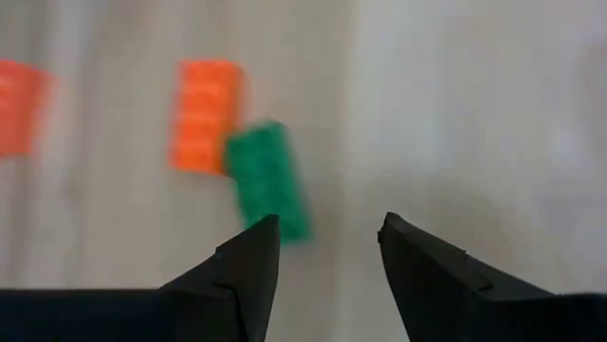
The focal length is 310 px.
**For a person standing where the camera is and facing the same way, which hand, left or right, is nearer to the orange block @ (211, 77)? Answer in JSON.**
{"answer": "left"}

**If the orange block @ (211, 77) were dragged vertically to the bottom of the photo, would the bottom-right quarter contain it? Answer in JSON.**
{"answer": "no"}

